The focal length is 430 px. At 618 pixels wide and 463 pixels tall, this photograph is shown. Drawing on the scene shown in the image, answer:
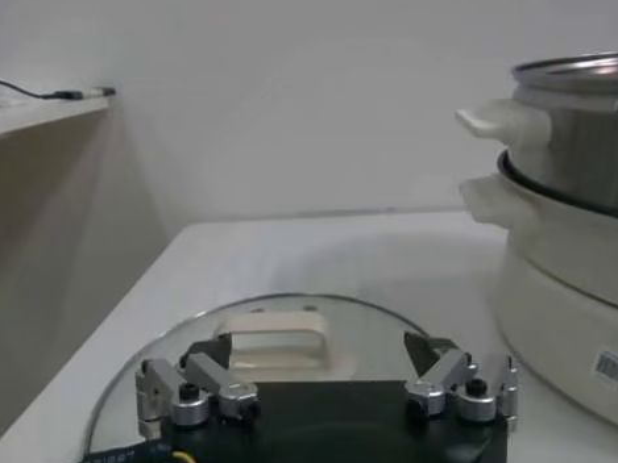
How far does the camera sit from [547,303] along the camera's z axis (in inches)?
12.00

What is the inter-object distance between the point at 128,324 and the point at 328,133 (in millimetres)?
385

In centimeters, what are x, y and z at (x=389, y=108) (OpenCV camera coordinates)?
(11.5, -17.6, 62.8)

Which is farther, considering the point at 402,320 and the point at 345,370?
the point at 402,320

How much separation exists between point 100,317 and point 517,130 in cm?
78.1

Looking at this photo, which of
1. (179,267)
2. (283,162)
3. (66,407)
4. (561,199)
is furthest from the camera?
(283,162)

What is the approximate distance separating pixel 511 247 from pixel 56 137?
0.684 metres

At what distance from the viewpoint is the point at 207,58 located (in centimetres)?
62.6

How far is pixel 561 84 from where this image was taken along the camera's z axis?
0.256m

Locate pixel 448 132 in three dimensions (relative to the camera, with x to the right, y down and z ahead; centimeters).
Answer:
(20.1, -14.3, 63.2)

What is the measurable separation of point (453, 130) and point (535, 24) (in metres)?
0.162

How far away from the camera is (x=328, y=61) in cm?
61.2

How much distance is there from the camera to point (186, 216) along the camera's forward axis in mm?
719

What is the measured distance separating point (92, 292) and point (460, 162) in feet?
2.221

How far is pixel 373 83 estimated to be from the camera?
24.28 inches

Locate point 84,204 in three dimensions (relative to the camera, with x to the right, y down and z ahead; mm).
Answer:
(-383, -46, 727)

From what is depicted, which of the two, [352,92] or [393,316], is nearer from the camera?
[393,316]

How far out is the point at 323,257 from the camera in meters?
0.559

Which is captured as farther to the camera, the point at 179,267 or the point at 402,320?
the point at 179,267

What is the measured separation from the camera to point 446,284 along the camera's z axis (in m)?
0.475

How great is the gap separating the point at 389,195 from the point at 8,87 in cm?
59.6

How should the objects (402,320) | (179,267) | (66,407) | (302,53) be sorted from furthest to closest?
(302,53) → (179,267) → (402,320) → (66,407)

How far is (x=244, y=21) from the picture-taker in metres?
0.603
